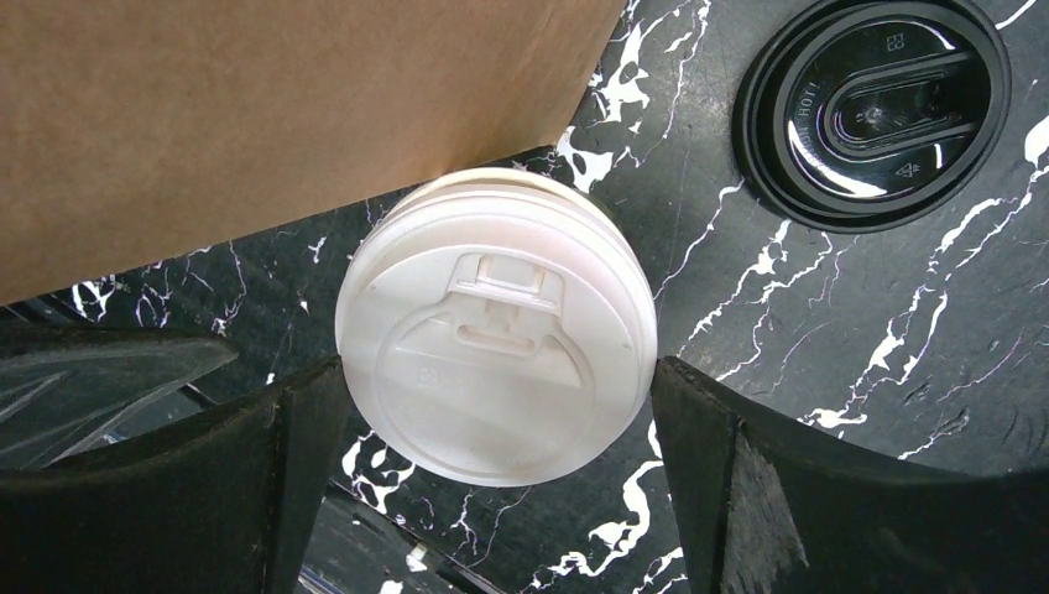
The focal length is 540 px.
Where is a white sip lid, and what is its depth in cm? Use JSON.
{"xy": [495, 328], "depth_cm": 12.9}
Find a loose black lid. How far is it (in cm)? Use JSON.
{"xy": [872, 111], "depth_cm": 18.9}
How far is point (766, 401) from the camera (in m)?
0.255
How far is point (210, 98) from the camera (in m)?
0.059
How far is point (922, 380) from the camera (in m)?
0.236
